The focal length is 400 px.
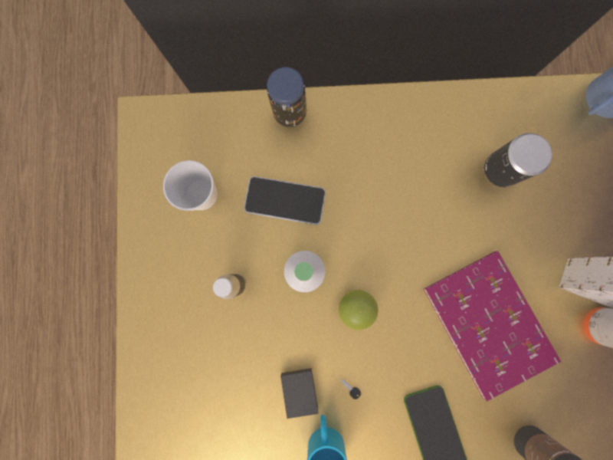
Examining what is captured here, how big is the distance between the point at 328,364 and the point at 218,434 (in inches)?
9.57

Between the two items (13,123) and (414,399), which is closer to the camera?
(414,399)

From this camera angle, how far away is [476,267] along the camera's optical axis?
760mm

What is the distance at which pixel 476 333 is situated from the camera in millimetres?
748

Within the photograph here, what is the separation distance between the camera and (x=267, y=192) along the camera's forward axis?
31.18 inches

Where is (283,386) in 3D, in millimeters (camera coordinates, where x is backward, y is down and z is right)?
(-741, 286, -41)

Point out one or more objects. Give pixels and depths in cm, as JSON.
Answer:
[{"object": "bottle", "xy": [304, 271], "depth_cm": 64.1}, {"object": "box", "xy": [299, 393], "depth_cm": 73.9}, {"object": "jar", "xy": [287, 96], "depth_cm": 69.0}]

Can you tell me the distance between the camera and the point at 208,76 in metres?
1.259

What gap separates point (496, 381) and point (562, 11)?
0.903 meters

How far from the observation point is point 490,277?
2.485 ft

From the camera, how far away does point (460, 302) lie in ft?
2.476

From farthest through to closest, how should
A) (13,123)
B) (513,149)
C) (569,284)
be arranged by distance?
1. (13,123)
2. (569,284)
3. (513,149)

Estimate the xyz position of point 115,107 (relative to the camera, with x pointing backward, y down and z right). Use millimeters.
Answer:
(-1791, -542, -847)

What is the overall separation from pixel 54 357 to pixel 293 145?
1530 millimetres

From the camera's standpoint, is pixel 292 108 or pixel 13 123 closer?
pixel 292 108

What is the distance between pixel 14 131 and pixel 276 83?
5.487ft

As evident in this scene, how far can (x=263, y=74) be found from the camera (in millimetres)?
1263

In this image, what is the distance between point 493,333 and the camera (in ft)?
2.453
